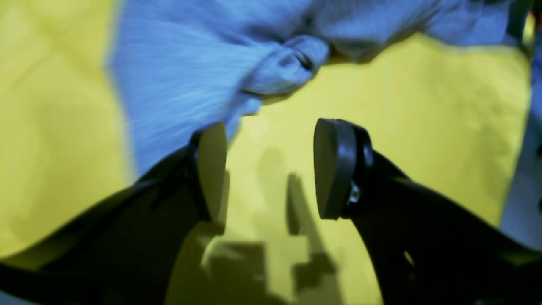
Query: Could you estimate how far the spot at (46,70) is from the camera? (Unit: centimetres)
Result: 16.0 centimeters
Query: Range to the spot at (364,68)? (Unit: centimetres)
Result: 23.4 centimeters
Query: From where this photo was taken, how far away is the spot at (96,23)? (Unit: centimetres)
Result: 17.8 centimeters
